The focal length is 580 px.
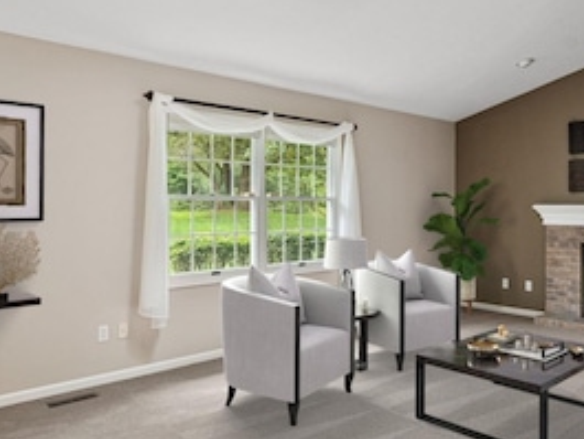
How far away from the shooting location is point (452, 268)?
6.82 meters

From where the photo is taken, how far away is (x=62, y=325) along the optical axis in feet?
14.5

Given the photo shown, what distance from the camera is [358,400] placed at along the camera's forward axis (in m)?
4.01

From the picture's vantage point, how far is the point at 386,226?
21.8 feet

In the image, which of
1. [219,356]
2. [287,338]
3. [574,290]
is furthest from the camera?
[574,290]

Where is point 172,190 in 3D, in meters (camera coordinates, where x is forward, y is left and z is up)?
(4.98, 0.93, 0.25)

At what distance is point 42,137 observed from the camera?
430cm

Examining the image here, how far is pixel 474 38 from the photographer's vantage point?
16.1 feet

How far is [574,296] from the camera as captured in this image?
6.14 meters

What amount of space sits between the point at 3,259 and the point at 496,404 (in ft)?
10.9

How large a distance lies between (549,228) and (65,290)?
4.95m

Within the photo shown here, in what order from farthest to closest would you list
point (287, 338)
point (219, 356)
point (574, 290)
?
point (574, 290) → point (219, 356) → point (287, 338)

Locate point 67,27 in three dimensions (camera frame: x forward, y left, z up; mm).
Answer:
(4115, 1472, 1306)

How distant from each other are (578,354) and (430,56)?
9.66 feet

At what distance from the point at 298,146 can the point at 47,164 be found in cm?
235

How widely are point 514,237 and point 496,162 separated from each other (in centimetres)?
96

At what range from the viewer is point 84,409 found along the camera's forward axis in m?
4.11

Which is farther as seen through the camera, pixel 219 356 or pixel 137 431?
pixel 219 356

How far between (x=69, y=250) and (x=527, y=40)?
4.24 meters

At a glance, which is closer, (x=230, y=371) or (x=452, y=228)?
(x=230, y=371)

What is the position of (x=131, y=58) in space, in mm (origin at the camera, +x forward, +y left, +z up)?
(4658, 1198, 1257)

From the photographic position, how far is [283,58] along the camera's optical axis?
4.84 m

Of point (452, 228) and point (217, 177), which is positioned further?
point (452, 228)
